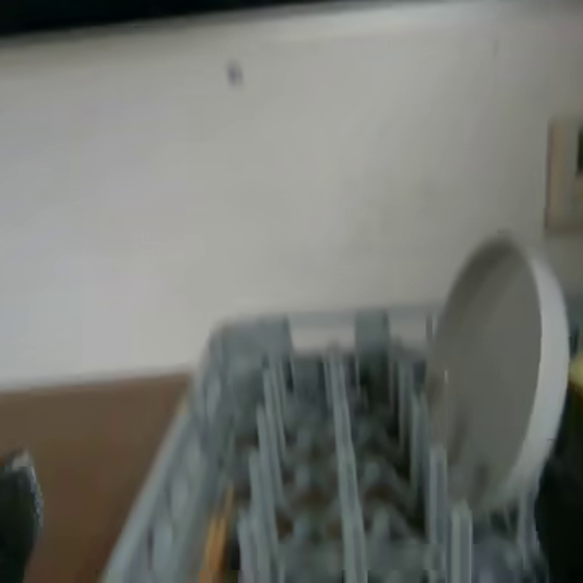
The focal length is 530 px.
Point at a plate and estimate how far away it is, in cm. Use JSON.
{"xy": [502, 373], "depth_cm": 34.1}
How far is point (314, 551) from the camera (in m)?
0.343
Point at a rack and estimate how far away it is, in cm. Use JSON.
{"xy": [323, 439], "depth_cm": 46.4}
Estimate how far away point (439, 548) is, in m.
0.330
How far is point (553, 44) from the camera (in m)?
0.567
